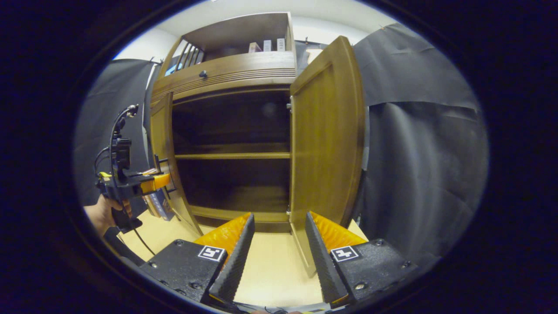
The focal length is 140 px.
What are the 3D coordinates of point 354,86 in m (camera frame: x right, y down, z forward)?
(0.079, -0.088, 0.113)

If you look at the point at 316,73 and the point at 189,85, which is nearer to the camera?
the point at 316,73

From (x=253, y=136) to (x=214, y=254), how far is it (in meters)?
0.730

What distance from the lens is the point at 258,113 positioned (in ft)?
2.351

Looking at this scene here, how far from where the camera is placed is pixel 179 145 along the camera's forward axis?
2.002 ft

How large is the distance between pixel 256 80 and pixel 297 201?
0.464 meters

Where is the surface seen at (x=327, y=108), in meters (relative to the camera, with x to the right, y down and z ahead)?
(0.071, -0.087, 0.187)

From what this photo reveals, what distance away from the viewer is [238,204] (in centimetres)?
65.3

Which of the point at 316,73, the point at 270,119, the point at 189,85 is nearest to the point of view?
the point at 316,73

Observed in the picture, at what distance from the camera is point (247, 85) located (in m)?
0.383

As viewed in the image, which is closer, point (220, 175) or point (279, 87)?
point (279, 87)

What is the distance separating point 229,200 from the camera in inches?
27.05

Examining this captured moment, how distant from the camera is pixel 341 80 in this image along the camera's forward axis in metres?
0.134

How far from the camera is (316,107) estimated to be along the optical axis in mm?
229

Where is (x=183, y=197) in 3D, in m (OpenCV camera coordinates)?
(-0.248, 0.109, 0.288)

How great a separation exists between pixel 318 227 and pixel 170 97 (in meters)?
0.391

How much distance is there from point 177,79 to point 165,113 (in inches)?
12.35

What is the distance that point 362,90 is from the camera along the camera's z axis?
0.366ft

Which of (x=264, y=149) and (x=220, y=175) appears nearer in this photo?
(x=264, y=149)

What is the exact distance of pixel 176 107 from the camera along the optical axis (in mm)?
434

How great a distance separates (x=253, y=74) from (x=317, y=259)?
0.515 m

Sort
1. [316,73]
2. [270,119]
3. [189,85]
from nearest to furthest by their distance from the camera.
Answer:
[316,73], [189,85], [270,119]

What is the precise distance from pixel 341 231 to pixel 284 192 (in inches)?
27.60
